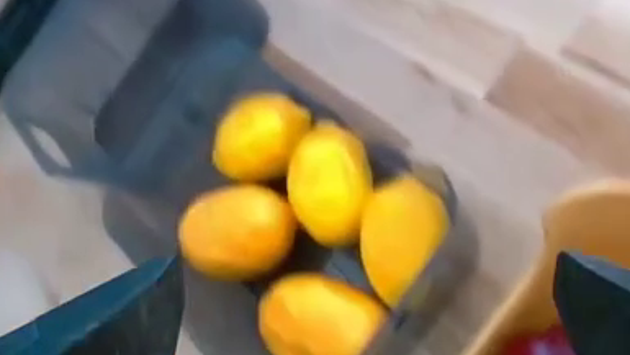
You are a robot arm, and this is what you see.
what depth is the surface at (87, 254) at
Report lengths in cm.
Approx. 45.0 cm
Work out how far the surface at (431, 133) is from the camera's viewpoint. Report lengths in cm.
Approx. 32.4 cm
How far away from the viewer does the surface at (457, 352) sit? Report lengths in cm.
Approx. 27.9 cm
